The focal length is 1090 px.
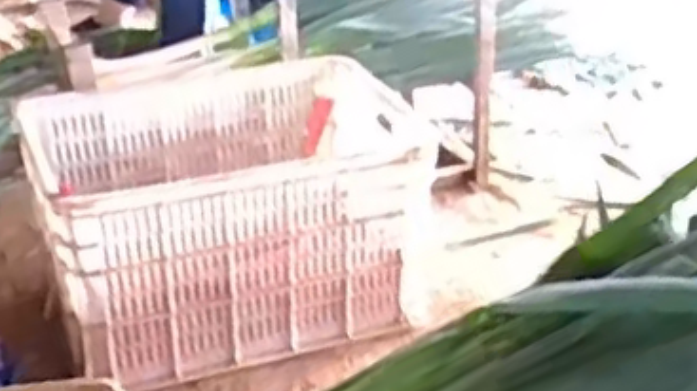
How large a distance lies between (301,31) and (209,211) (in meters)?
0.638

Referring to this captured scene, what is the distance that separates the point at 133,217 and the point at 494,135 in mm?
1148

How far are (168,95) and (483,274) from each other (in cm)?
70.7

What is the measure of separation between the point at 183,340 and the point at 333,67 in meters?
0.601

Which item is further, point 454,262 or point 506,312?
point 454,262

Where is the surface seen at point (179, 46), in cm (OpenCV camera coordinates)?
(-39.0, -34.3, 252.4)

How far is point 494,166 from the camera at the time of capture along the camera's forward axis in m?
2.430

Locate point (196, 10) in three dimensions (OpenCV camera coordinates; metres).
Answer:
(-0.347, -0.423, 2.506)

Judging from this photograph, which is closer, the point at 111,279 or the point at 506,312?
the point at 506,312

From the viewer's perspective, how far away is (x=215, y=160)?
2.012 metres

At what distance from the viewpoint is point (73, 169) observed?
1849 mm

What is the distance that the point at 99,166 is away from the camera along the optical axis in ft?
6.183

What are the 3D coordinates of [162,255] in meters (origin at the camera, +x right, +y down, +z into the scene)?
(-0.263, 0.085, 1.537)

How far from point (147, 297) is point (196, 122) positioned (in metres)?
0.484

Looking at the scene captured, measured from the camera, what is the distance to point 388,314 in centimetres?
177.5

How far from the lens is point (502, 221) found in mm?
2433

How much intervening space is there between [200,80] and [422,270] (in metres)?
0.555

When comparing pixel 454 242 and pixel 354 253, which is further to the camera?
pixel 454 242

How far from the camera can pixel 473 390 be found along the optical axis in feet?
2.376

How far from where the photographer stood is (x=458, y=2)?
2206mm

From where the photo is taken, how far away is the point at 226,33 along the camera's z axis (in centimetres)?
249.7

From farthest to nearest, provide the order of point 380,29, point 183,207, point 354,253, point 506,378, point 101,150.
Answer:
point 380,29
point 101,150
point 354,253
point 183,207
point 506,378

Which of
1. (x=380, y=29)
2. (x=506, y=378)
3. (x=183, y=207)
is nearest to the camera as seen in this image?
(x=506, y=378)
